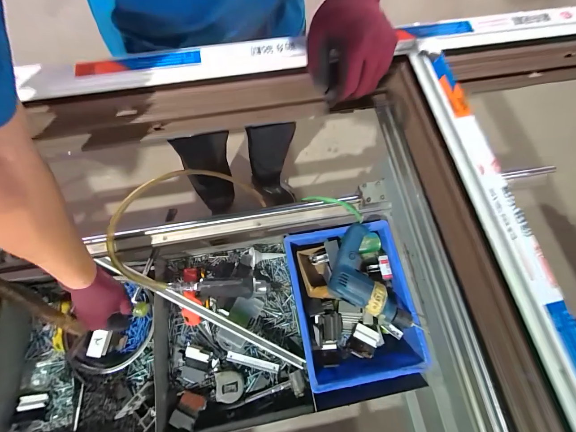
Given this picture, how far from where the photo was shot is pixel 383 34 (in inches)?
12.59

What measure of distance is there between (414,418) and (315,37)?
3.150 feet

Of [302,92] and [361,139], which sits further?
[361,139]

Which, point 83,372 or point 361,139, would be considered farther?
point 361,139

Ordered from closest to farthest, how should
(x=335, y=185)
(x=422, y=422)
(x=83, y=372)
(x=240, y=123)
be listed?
(x=240, y=123), (x=83, y=372), (x=422, y=422), (x=335, y=185)

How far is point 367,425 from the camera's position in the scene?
107.6cm

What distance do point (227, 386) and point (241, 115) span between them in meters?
0.595

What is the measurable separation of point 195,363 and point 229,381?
0.312 feet

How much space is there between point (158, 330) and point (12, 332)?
0.350m

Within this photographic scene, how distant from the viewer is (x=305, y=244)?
71.2 centimetres

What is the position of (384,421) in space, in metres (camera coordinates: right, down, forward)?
(0.385, 0.818, 1.049)

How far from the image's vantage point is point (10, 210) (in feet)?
0.950

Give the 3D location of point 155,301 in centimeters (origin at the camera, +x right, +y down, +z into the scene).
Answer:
(-32.0, 20.7, 63.5)

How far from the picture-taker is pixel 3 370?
0.590 m

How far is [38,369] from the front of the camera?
0.644 metres

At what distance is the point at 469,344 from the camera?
0.393 metres

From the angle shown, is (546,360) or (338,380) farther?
(338,380)

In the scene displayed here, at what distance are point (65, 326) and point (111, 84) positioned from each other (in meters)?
0.534

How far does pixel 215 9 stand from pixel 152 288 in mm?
555

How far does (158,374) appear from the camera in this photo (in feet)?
1.923

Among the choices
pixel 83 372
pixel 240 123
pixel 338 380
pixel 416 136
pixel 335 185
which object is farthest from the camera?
pixel 335 185

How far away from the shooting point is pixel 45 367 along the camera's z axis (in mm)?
645

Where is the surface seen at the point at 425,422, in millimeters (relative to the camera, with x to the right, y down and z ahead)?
(385, 578, 738)
